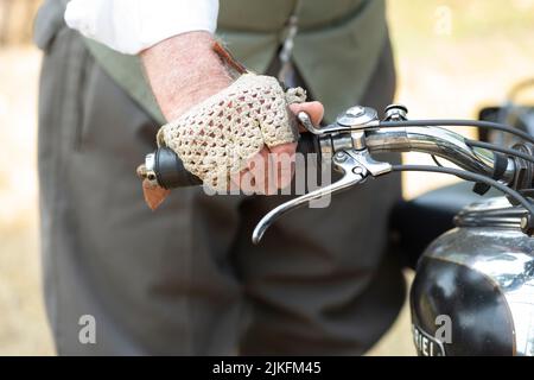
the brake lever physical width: 3 centimeters
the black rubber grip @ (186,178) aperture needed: 3 centimeters
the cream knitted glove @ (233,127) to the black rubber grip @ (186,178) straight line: 6 centimeters
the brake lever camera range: 107 centimeters
